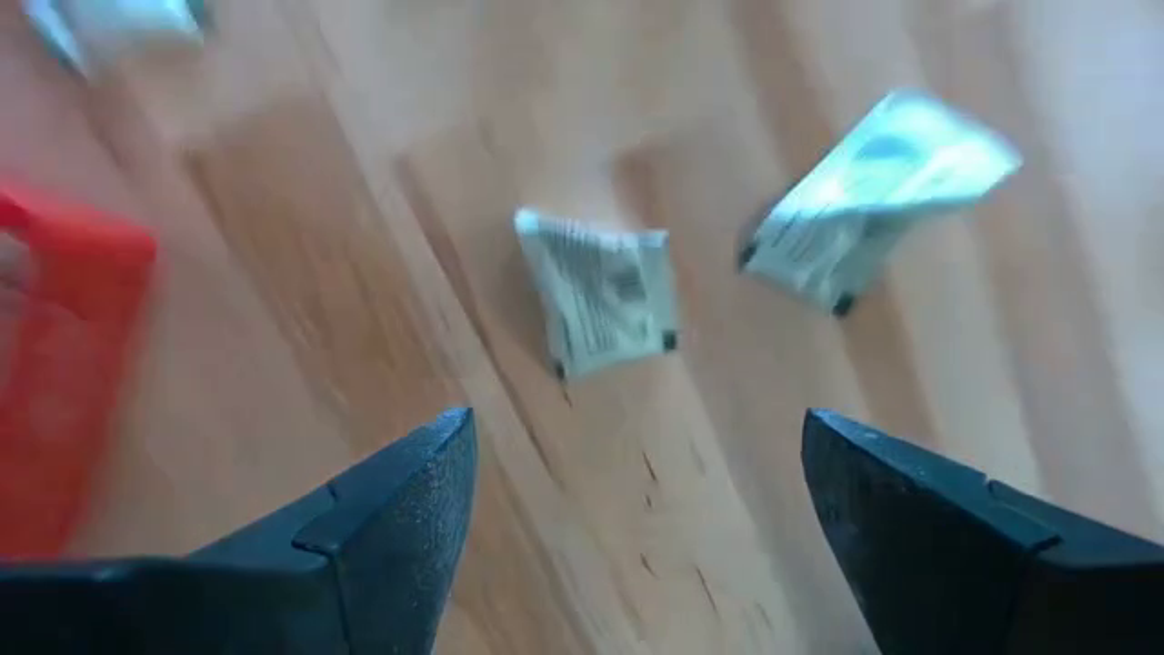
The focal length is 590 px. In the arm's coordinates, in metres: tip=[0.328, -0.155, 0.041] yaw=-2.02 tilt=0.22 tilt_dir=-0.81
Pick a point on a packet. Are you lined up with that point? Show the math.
Packet: at (601, 270)
Spot straight below the gripper: (616, 369)
Error right in the picture ≈ -0.005 m
Error up in the picture ≈ 0.027 m
Picture right, in the arm's axes = (cos(yaw), sin(yaw)) = (cos(-2.02), sin(-2.02)) = (-0.434, -0.901)
Picture up, in the arm's axes = (-sin(yaw), cos(yaw)) = (0.901, -0.434)
Move = error right × picture right + error up × picture up = -0.005 × (-0.434, -0.901) + 0.027 × (0.901, -0.434) = (0.026, -0.007) m
Target = tip + move = (0.328, -0.155) + (0.026, -0.007) = (0.354, -0.162) m
Length of the move = √(0.026² + (-0.007)²) = 0.027 m
Lined up (within 0.02 m)? 0.027 ≥ 0.02, so no
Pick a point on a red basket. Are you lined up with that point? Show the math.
Red basket: at (75, 284)
Spot straight below the gripper: (616, 369)
Error right in the picture ≈ -0.121 m
Error up in the picture ≈ 0.025 m
Picture right, in the arm's axes = (cos(yaw), sin(yaw)) = (cos(-2.02), sin(-2.02)) = (-0.434, -0.901)
Picture up, in the arm's axes = (-sin(yaw), cos(yaw)) = (0.901, -0.434)
Move = error right × picture right + error up × picture up = -0.121 × (-0.434, -0.901) + 0.025 × (0.901, -0.434) = (0.075, 0.098) m
Target = tip + move = (0.328, -0.155) + (0.075, 0.098) = (0.403, -0.057) m
Length of the move = √(0.075² + 0.098²) = 0.123 m
Lined up (within 0.02 m)? 0.123 ≥ 0.02, so no
